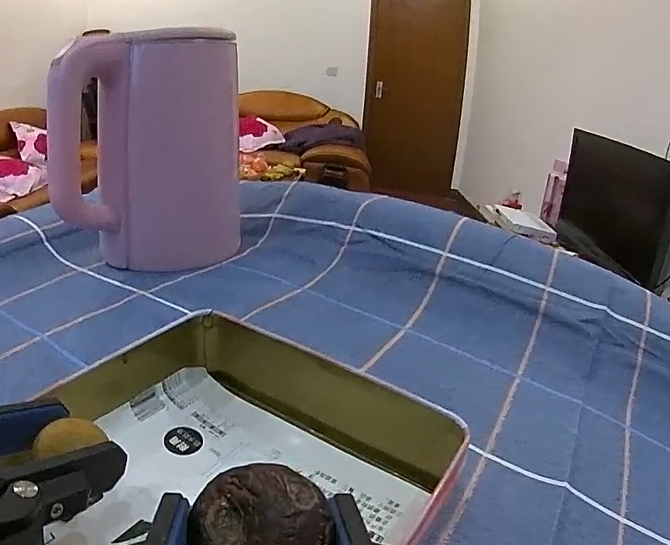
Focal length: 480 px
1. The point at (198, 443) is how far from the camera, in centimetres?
20.8 cm
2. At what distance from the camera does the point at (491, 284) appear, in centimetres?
36.7 cm
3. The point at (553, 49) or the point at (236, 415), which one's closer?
the point at (236, 415)
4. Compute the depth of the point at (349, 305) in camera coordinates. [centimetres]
36.8 cm
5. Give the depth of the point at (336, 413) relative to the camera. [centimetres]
21.7 cm
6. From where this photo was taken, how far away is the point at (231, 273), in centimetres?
40.0 cm
